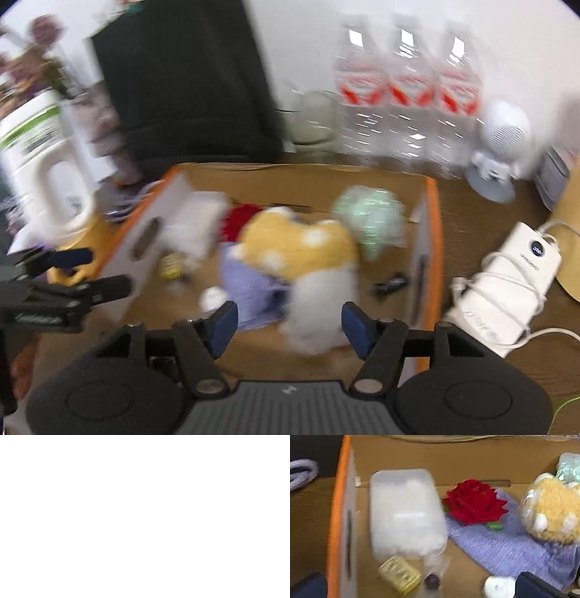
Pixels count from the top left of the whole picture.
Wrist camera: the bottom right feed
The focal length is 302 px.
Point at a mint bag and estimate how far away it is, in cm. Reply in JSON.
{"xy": [577, 469], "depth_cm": 30.9}
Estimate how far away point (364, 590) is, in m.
0.241
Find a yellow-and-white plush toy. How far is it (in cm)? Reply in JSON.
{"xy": [564, 509], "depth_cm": 24.4}
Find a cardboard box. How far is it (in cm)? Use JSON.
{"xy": [342, 513], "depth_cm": 21.6}
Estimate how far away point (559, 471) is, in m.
0.316
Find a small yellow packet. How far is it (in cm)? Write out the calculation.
Location: (398, 573)
Opposite edges: (385, 561), (416, 588)
Span in pixels = √((416 − 385)² + (588 − 561)²) = 41 px
Actual span ≈ 3.5 cm
Depth = focal length × actual span / span in pixels = 302 × 3.5 / 41 = 25.8 cm
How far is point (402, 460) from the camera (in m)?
0.317
